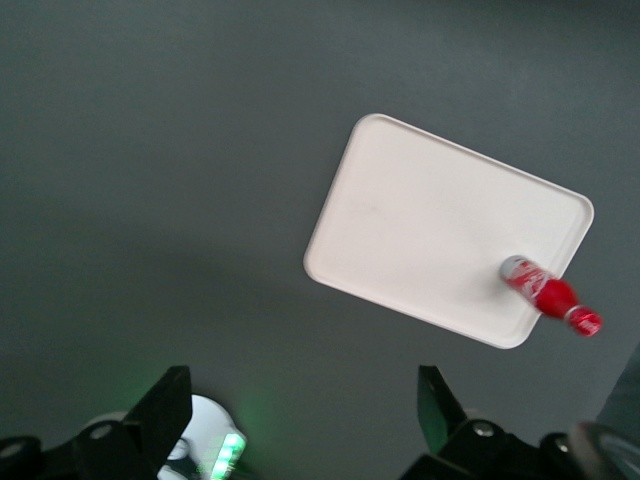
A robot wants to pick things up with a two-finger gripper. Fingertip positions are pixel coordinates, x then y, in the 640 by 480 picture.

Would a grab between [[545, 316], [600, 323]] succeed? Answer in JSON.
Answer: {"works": true}

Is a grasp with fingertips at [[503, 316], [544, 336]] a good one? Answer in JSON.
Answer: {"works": false, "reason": "misses"}

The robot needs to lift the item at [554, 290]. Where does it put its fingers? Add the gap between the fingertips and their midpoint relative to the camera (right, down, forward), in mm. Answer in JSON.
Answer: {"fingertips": [[546, 327], [597, 292]], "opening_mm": 66, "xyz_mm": [278, 79, 430]}

